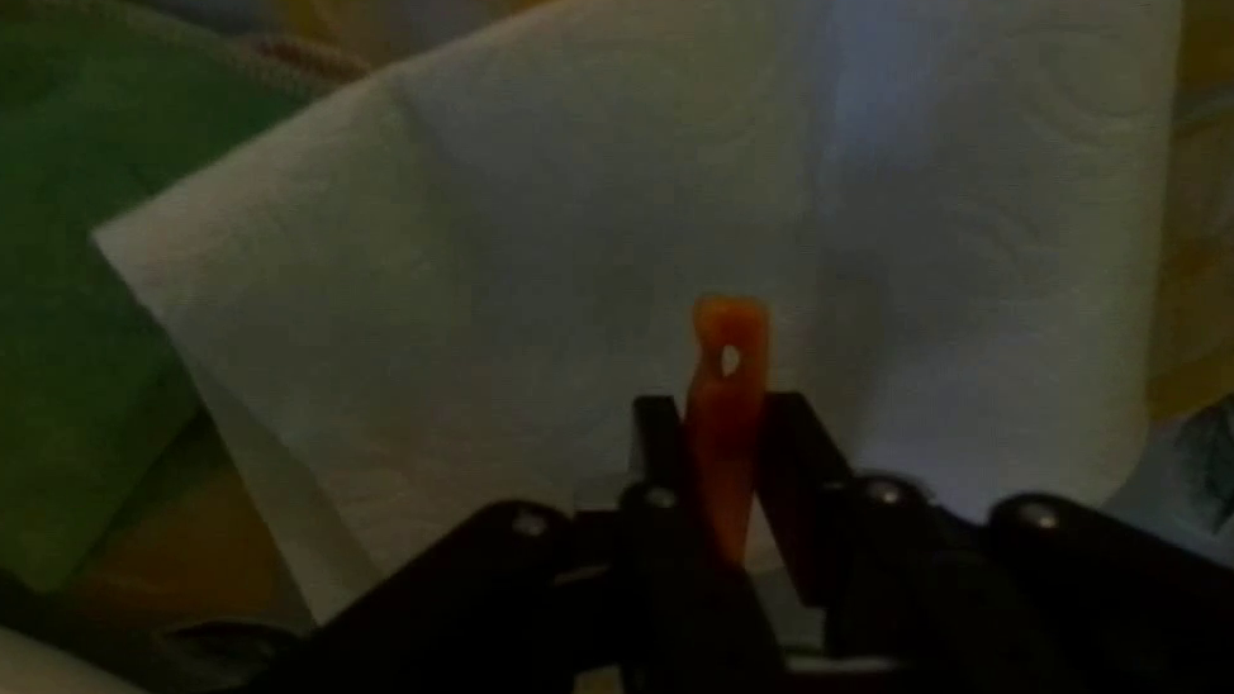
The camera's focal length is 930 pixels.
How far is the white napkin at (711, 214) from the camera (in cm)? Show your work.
Real size ≈ 17.5 cm
Edge pixels: (118, 268), (1163, 174)
Size in the image = √((1163 − 118)² + (268 − 174)²) = 1049 px
Distance from the camera = focal length × real size ÷ size in the image = 930 × 17.5 ÷ 1049 = 15.5 cm
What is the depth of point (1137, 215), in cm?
16.8
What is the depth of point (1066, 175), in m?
0.165
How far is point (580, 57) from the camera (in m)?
0.144
